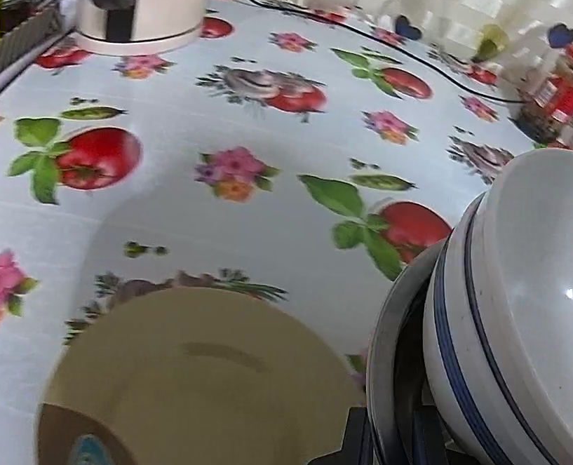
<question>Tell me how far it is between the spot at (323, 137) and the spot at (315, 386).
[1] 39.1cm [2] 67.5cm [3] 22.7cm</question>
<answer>[3]</answer>
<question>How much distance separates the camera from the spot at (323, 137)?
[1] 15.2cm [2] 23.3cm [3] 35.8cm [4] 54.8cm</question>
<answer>[3]</answer>
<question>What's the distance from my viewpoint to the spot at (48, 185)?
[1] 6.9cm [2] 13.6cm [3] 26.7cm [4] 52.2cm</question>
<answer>[3]</answer>
